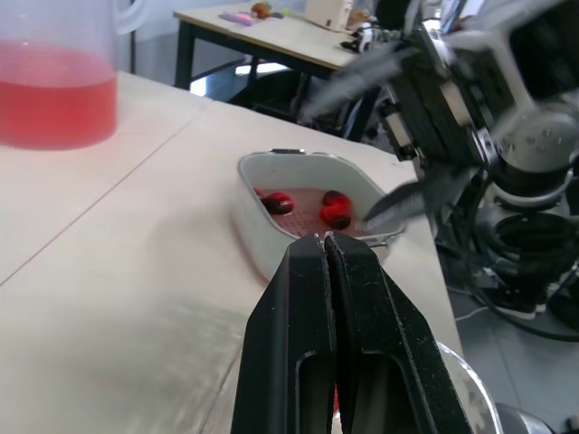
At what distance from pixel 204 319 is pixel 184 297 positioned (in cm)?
2.9

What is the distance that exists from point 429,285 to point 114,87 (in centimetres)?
48.2

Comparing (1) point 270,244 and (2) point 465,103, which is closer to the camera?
(2) point 465,103

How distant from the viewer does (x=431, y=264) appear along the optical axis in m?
0.459

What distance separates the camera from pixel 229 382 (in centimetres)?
26.1

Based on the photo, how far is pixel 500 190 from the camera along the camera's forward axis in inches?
12.28

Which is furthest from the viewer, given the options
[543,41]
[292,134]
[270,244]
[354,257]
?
[292,134]

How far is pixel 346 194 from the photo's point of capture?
44.0cm

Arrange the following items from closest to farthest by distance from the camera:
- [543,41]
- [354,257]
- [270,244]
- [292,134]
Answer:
[354,257], [543,41], [270,244], [292,134]

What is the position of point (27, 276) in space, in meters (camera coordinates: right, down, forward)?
(-0.220, 0.047, 0.295)

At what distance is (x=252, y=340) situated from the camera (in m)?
0.062

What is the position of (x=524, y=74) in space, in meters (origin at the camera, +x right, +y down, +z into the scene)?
(0.114, -0.071, 0.170)

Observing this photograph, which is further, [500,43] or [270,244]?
[270,244]

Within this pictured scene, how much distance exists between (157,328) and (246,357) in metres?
0.256

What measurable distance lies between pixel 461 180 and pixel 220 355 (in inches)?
8.26

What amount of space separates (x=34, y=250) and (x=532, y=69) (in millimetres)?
389

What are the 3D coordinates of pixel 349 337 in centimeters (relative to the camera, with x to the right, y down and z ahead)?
(1.0, 2.0, 6.0)

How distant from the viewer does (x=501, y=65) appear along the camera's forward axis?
0.165 m

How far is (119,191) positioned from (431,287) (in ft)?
1.253

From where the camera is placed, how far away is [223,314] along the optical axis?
12.18 inches

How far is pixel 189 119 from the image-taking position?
1.970 feet

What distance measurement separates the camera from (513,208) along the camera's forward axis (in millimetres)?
322

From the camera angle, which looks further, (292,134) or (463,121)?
(292,134)
